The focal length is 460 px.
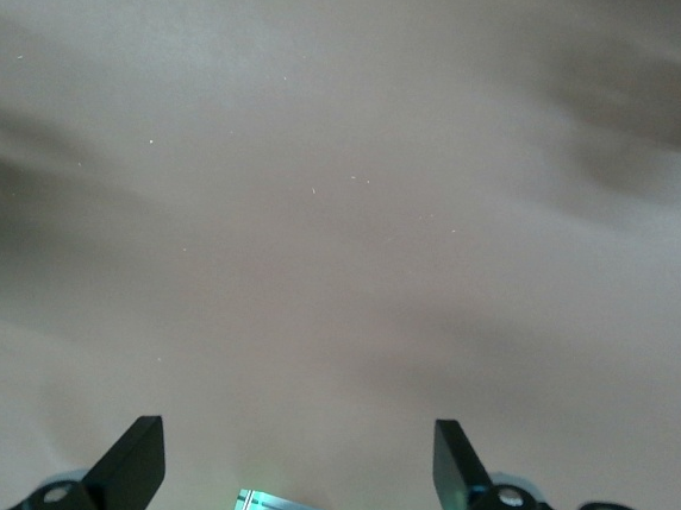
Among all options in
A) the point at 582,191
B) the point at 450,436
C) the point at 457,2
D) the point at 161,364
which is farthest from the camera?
the point at 161,364

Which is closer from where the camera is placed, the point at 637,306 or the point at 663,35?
the point at 663,35

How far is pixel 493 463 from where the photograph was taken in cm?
69.8

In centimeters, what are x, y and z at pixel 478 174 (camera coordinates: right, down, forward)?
(17.8, -10.5, 60.2)

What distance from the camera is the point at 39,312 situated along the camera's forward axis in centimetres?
65.3

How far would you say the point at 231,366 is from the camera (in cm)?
66.7

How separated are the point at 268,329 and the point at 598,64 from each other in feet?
1.795

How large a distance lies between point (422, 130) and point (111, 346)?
533 millimetres

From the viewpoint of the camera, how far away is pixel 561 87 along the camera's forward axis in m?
0.577

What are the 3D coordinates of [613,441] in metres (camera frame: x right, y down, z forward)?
(0.411, 0.281, 0.687)

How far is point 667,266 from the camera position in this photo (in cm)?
62.6

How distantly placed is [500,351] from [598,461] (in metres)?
0.245

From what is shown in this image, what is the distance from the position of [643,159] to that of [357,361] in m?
0.463

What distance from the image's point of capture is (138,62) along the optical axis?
0.576 m

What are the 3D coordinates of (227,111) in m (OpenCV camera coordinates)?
(-0.144, -0.184, 0.588)

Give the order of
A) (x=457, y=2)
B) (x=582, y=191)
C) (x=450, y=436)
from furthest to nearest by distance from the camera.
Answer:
(x=582, y=191), (x=457, y=2), (x=450, y=436)

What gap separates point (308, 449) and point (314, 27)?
59.2cm

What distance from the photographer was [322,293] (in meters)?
0.641

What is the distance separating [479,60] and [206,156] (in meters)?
0.364

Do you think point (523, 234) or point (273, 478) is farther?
point (273, 478)

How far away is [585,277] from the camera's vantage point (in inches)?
24.84

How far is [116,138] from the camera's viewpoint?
59.7cm

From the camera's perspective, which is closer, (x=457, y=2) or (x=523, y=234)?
(x=457, y=2)
